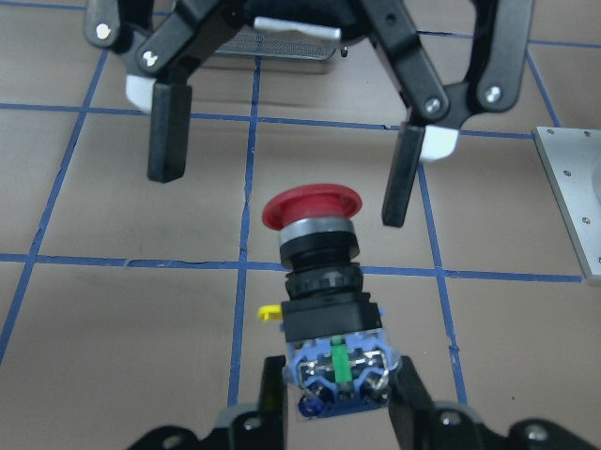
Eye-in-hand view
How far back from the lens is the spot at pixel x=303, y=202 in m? 0.168 m
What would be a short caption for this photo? Two robot grippers and a push button
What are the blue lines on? The pale flat surface
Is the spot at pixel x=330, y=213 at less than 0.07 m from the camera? No
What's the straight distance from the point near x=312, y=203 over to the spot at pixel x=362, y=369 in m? 0.062 m
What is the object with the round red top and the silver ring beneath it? It is a red push button switch, like an emergency stop button.
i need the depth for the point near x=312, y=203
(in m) 0.166 m
